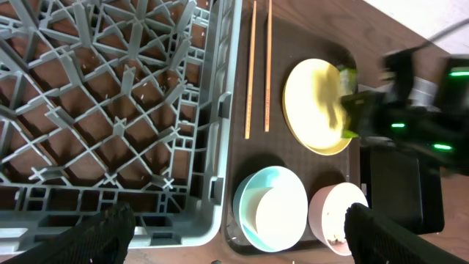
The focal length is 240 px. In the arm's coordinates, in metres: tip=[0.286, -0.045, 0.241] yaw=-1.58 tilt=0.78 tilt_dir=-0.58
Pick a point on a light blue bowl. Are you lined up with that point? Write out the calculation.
Light blue bowl: at (274, 176)
Where the gripper would land, going straight down: (147, 186)
Error right in the image ≈ 0.171 m
Error up in the image ≈ 0.014 m
Image right, in the arm's axes = (cos(yaw), sin(yaw)) = (cos(-1.58), sin(-1.58)) = (-0.009, -1.000)
Image up, in the arm's axes = (-sin(yaw), cos(yaw)) = (1.000, -0.009)
Move = error right × image right + error up × image up = 0.171 × (-0.009, -1.000) + 0.014 × (1.000, -0.009) = (0.012, -0.171) m
New position = tip + move = (0.286, -0.045) + (0.012, -0.171) = (0.298, -0.216) m
Length of the move = √(0.012² + (-0.171)²) = 0.171 m
Lined up (within 0.02 m)? 0.171 ≥ 0.02, so no
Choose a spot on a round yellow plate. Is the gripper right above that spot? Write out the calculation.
Round yellow plate: at (313, 111)
Where the gripper would land, going straight down: (147, 186)
Error right in the image ≈ 0.298 m
Error up in the image ≈ 0.139 m
Image right, in the arm's axes = (cos(yaw), sin(yaw)) = (cos(-1.58), sin(-1.58)) = (-0.009, -1.000)
Image up, in the arm's axes = (-sin(yaw), cos(yaw)) = (1.000, -0.009)
Move = error right × image right + error up × image up = 0.298 × (-0.009, -1.000) + 0.139 × (1.000, -0.009) = (0.136, -0.299) m
New position = tip + move = (0.286, -0.045) + (0.136, -0.299) = (0.422, -0.344) m
Length of the move = √(0.136² + (-0.299)²) = 0.328 m
Lined up (within 0.02 m)? 0.328 ≥ 0.02, so no
